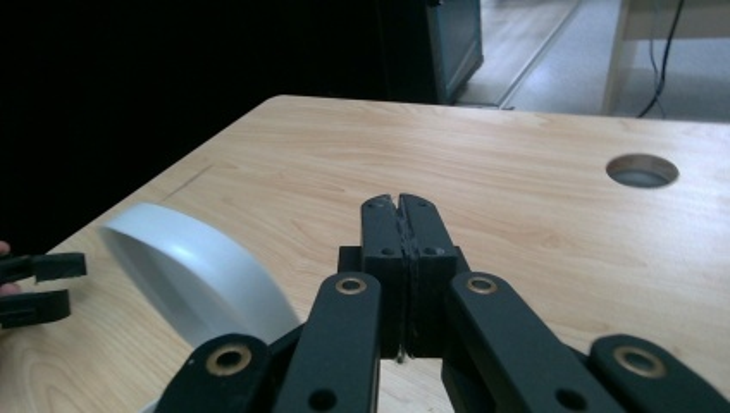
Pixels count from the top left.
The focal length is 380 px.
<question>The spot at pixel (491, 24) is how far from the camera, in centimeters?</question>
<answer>258.4 centimeters.</answer>
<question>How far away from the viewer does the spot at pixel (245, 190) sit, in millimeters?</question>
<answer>443 millimeters.</answer>
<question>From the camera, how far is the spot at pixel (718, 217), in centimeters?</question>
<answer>26.0 centimeters.</answer>
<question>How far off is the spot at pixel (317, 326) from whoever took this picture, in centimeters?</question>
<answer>6.0 centimeters.</answer>
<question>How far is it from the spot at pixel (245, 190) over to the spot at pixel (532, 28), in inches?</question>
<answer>98.8 inches.</answer>
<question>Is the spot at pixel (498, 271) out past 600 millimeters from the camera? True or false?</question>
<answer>False.</answer>
